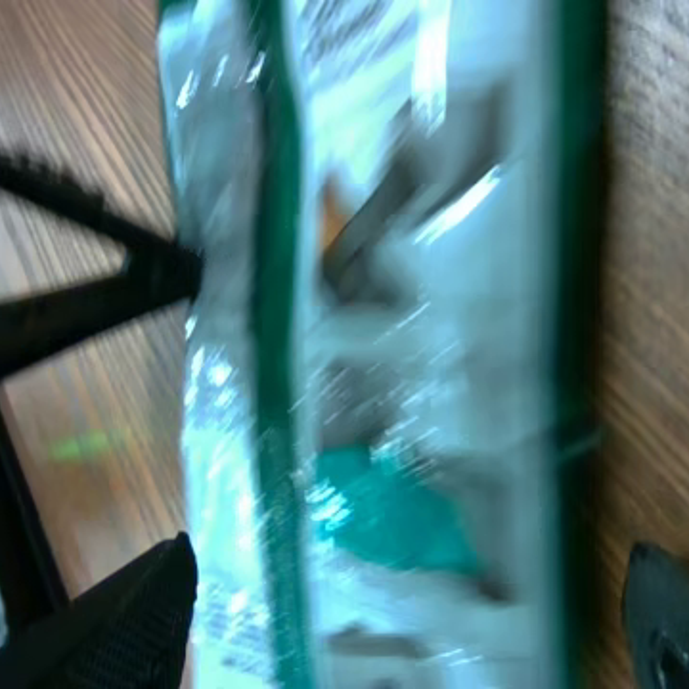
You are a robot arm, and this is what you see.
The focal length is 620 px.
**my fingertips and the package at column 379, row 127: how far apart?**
76 mm

